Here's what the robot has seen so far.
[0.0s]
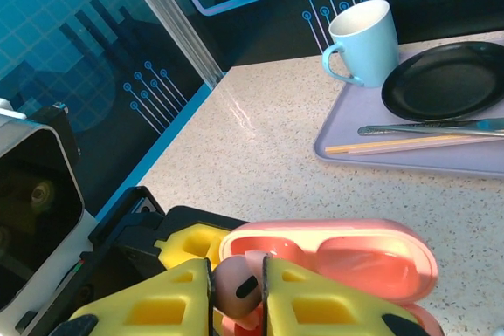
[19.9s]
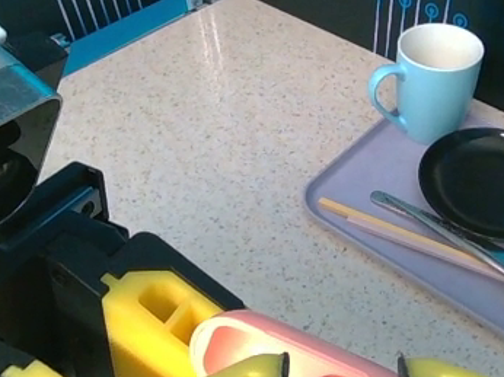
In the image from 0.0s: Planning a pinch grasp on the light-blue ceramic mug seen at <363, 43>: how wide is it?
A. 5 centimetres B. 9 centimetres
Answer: B
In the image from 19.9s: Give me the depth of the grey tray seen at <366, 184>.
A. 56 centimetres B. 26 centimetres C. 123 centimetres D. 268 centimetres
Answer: A
